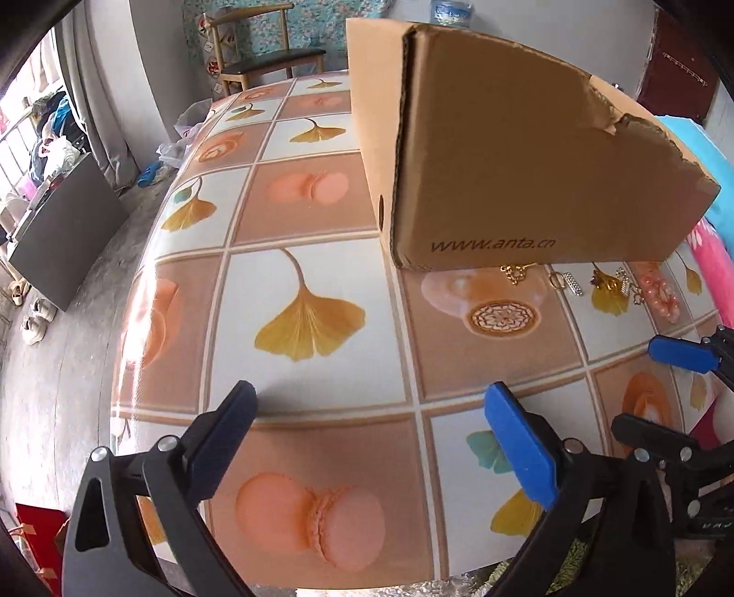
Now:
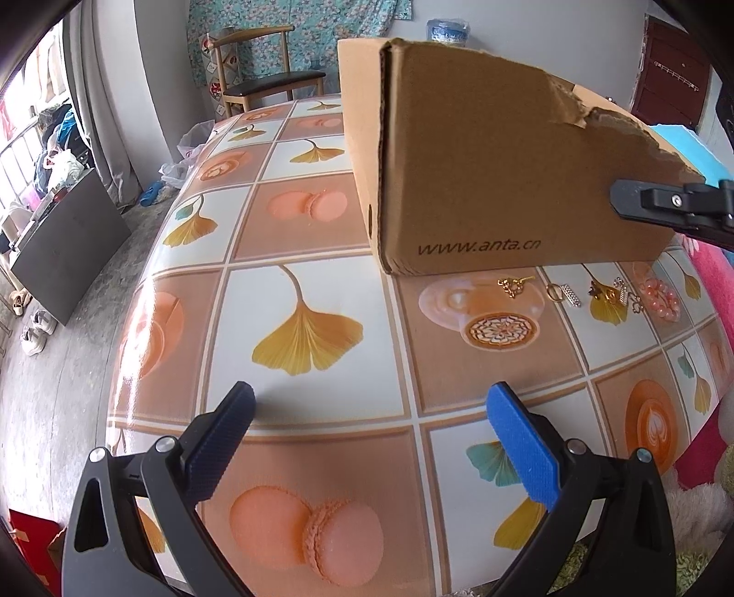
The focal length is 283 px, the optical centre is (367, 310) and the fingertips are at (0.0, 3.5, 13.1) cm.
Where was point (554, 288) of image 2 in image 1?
[556, 276]
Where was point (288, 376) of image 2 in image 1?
[291, 362]
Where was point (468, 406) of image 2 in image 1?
[468, 394]
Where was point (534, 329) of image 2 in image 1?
[535, 318]
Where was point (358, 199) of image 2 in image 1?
[365, 184]
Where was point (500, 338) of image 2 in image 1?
[501, 326]
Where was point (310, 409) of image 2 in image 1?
[312, 397]
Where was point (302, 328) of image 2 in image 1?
[304, 313]
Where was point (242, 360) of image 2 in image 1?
[245, 346]
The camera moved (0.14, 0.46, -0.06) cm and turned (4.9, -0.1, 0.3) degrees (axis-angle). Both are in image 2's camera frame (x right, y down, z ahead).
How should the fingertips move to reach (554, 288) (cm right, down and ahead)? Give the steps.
Match in image 1: (556, 276)
Lens distortion: too large to triangulate
Depth by eye ≈ 14.7 cm
Right of the camera ≈ 11.5 cm
Down from the camera ≈ -1.3 cm
From the fingertips = (right, down, depth) - fingertips = (11.5, -1.3, 14.7) - (0.0, 3.5, 13.1) = (11.5, -4.8, 1.6) cm
Would the fingertips close on that exact spot? no
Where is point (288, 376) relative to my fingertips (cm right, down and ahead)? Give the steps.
Match in image 1: (291, 362)
Lens distortion: too large to triangulate
Depth by eye ≈ 11.9 cm
Right of the camera ≈ -3.5 cm
Down from the camera ≈ 2.9 cm
From the fingertips = (right, down, depth) - fingertips = (-3.5, 2.9, 11.9) - (0.0, 3.5, 13.1) = (-3.5, -0.6, -1.2) cm
Would the fingertips close on that exact spot? maybe
